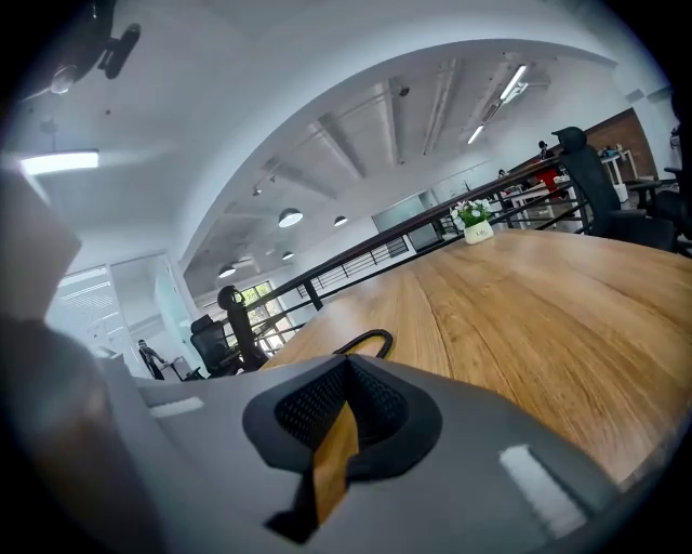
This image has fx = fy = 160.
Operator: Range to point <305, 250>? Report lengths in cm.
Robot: approx. 664.8 cm
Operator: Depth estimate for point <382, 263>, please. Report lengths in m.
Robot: approx. 5.915 m
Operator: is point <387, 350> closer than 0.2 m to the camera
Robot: nope
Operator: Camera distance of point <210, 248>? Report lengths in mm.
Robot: approx. 3981 mm
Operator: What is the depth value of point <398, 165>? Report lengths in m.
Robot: approx. 4.810 m
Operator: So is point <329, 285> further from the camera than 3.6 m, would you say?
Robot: yep
